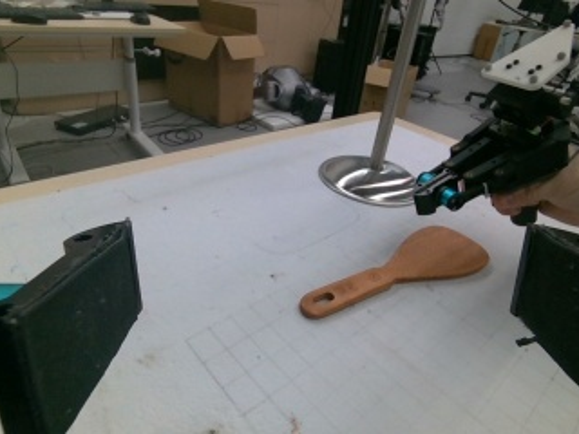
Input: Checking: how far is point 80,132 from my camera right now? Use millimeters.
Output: 2082 mm
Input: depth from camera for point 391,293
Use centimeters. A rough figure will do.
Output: 36 cm
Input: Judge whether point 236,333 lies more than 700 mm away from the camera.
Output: no
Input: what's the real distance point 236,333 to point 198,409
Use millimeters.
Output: 65 mm
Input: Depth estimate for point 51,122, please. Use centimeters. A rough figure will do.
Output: 219 cm
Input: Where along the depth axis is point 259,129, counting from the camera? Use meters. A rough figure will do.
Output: 2.42 m
